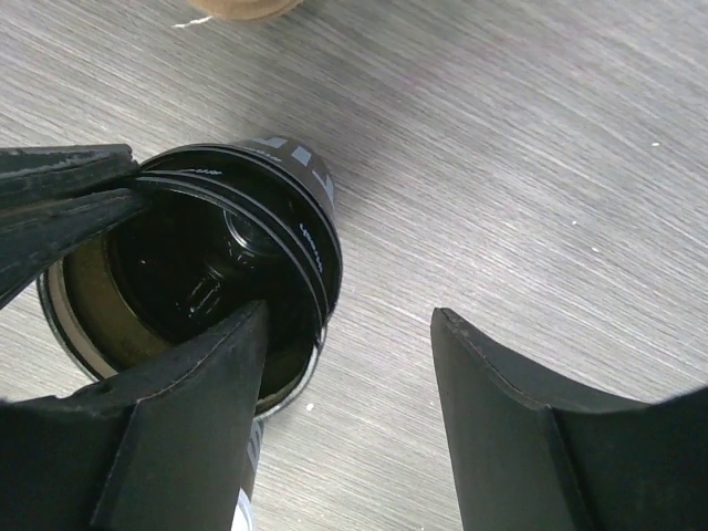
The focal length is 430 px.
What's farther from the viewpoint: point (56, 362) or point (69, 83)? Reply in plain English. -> It's point (56, 362).
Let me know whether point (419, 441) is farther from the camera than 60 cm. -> Nope.
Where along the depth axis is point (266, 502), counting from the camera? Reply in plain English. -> Roughly 32.2 cm.
